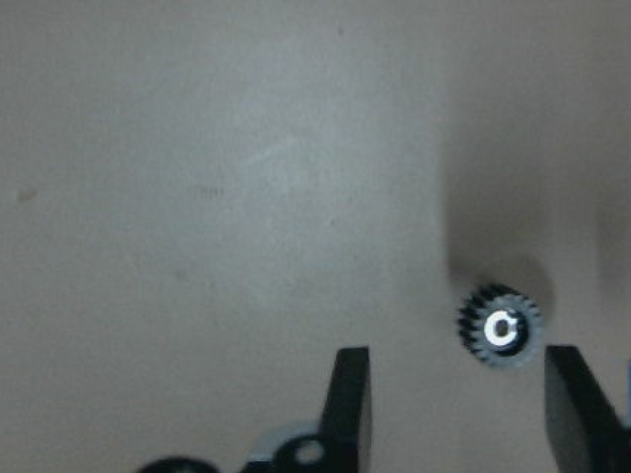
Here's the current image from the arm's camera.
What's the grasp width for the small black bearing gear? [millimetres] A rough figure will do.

about 24 mm

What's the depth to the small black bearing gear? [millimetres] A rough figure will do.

about 197 mm

